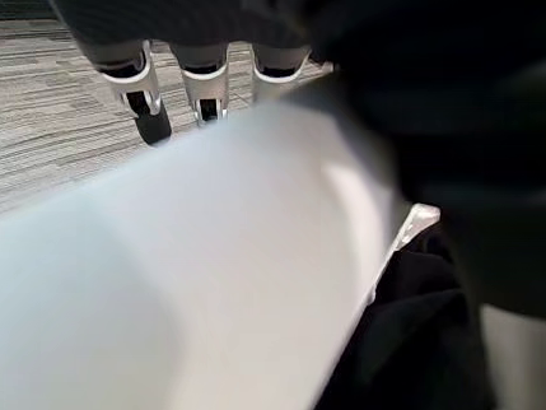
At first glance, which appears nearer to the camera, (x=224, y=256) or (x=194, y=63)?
(x=224, y=256)

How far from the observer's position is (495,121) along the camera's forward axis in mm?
60

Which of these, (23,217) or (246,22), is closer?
(23,217)

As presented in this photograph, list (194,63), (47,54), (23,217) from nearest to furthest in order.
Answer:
1. (23,217)
2. (194,63)
3. (47,54)

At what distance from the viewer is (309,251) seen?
67 millimetres

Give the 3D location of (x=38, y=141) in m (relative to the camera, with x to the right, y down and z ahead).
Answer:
(-0.469, -0.126, 0.770)

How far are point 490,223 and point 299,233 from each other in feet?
0.101

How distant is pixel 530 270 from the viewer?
69 millimetres

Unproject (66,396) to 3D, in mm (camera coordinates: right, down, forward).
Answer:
(-25, 23, 47)

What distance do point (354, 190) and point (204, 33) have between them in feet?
0.137

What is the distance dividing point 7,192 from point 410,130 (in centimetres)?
76.5

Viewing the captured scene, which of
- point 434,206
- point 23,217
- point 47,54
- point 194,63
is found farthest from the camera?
point 47,54

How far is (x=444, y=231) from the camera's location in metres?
0.074

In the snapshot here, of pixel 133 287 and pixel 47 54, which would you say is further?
pixel 47 54

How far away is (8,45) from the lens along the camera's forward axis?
973 millimetres

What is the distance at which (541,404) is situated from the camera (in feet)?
0.272

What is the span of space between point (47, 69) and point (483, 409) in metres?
1.106

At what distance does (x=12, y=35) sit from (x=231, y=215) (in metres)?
1.243

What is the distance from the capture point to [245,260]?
6.1cm

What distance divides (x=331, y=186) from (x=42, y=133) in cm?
87.8

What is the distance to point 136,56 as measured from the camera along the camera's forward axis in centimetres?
11.2

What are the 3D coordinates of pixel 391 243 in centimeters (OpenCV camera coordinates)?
(2.2, 0.7, 7.8)

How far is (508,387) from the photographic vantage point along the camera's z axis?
8.5cm
